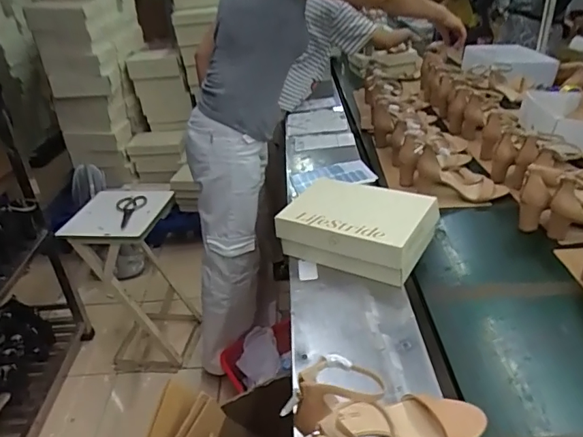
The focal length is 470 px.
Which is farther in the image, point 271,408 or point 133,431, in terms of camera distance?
point 133,431

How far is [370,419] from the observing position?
0.62 meters

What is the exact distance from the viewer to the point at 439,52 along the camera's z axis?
7.616 ft

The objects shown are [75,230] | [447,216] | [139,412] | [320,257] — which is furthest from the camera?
[139,412]

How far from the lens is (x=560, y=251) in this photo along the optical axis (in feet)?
3.52

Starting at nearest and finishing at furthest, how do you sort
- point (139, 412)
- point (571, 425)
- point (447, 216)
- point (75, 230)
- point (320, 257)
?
1. point (571, 425)
2. point (320, 257)
3. point (447, 216)
4. point (75, 230)
5. point (139, 412)

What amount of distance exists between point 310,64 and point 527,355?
62.98 inches

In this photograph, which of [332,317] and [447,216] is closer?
[332,317]

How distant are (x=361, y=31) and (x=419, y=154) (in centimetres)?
94.7

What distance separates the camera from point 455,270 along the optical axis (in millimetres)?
1038

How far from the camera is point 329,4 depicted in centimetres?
171.9

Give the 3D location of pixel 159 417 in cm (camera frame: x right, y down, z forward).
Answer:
(-24.6, 37.0, 87.2)

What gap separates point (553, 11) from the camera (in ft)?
7.37

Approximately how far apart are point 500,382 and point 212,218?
0.92m

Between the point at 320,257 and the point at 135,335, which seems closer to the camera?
the point at 320,257

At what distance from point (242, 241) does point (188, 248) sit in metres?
1.22

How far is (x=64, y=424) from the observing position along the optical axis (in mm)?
1727

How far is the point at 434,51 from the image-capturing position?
7.650 ft

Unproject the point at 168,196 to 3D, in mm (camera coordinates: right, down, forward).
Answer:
(-455, -82, 1737)

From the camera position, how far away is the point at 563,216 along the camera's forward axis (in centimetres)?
110.1

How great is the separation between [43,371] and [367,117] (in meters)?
1.69

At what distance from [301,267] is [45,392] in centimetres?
136.7

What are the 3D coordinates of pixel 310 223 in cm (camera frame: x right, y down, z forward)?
(4.2, 1.1, 100.5)
